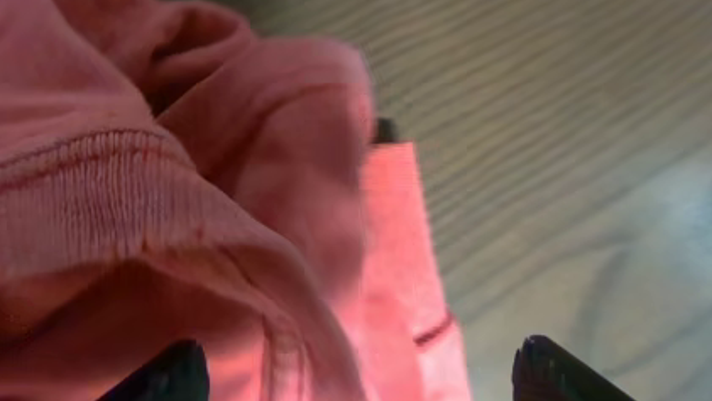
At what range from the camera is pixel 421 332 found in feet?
0.57

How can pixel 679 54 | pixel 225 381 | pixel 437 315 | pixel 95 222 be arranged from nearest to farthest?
pixel 95 222, pixel 225 381, pixel 437 315, pixel 679 54

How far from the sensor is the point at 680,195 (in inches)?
8.86

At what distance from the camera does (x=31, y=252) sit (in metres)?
0.09

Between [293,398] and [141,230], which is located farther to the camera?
[293,398]

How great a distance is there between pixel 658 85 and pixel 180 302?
19.9cm

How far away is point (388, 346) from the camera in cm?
16.8

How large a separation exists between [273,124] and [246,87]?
0.037 ft

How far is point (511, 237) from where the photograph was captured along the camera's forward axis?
19.3 cm

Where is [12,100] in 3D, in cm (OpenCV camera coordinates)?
(-6.7, -2.0, 10.7)

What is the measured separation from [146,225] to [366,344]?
89mm

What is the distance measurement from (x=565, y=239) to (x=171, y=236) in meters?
0.15

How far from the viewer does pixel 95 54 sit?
115 mm

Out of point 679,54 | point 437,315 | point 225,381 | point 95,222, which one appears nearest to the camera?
point 95,222

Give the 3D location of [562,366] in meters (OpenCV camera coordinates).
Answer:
(0.031, 0.025, 0.083)

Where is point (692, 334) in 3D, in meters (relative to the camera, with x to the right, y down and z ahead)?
(0.143, 0.057, 0.233)

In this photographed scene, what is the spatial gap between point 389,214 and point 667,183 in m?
0.13

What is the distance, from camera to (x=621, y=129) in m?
0.21

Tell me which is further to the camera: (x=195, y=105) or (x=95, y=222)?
(x=195, y=105)

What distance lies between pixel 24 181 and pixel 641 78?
211 millimetres

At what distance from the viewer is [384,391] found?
16.8 centimetres

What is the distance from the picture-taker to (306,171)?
0.13 meters

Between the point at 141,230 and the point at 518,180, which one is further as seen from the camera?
the point at 518,180
